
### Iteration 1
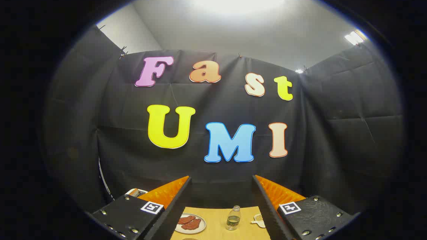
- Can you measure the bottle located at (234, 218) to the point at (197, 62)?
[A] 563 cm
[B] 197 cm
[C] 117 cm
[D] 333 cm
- C
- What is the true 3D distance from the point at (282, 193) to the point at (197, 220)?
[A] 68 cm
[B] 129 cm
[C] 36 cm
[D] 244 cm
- A
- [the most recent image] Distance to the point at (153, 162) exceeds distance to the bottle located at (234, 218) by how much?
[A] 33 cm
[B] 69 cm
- A
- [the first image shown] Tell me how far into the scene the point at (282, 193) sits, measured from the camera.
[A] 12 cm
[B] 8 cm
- B

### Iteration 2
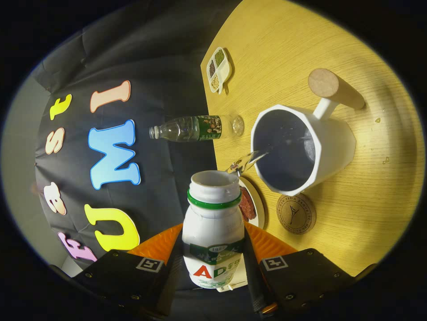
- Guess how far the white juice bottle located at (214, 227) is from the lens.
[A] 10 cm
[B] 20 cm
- A
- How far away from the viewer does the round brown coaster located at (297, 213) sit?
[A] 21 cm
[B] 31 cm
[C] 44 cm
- A

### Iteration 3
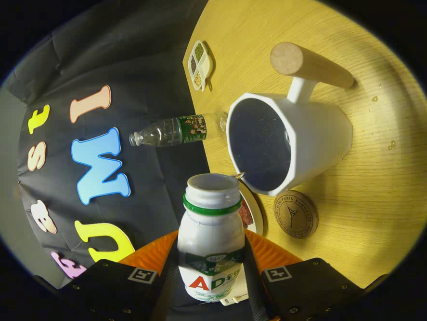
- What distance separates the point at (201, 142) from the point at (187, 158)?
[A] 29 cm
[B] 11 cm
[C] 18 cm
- B
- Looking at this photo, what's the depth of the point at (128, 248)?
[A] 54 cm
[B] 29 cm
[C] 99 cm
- A
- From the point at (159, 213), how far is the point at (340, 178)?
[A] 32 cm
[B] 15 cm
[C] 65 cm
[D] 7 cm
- C

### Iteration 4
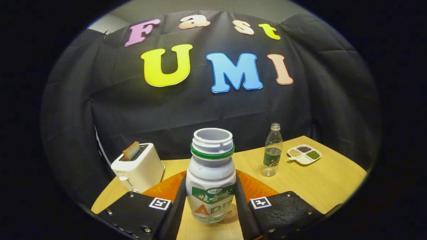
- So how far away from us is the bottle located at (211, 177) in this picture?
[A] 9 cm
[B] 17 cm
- A
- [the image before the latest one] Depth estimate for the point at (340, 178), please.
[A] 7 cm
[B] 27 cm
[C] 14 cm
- C
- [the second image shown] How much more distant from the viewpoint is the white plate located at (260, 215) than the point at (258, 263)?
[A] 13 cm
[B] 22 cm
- B

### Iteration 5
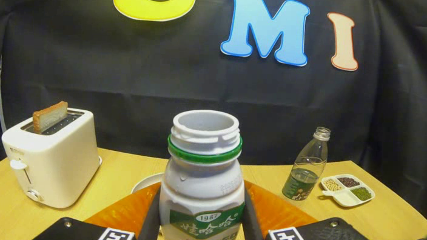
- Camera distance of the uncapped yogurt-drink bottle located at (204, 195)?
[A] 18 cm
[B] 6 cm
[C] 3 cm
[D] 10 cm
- D
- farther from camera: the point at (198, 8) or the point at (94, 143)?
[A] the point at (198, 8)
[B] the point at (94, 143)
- A
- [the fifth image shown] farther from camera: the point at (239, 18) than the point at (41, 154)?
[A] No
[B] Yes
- B
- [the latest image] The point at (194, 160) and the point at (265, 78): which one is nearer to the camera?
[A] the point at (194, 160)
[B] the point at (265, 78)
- A
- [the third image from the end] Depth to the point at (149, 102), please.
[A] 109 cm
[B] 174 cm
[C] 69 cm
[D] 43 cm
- C
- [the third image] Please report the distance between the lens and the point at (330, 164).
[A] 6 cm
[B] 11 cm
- B
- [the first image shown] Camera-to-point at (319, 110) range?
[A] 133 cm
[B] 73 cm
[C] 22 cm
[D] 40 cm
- B
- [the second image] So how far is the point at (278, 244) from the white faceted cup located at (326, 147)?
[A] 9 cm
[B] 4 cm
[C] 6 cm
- A
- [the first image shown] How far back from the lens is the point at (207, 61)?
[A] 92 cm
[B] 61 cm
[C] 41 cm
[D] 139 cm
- A
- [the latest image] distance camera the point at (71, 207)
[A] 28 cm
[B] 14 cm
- A
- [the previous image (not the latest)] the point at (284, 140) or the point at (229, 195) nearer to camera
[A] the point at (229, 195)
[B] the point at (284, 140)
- A
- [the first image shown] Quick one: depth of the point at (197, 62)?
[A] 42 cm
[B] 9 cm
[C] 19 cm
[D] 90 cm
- D
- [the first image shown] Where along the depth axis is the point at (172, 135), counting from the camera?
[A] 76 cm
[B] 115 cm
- A
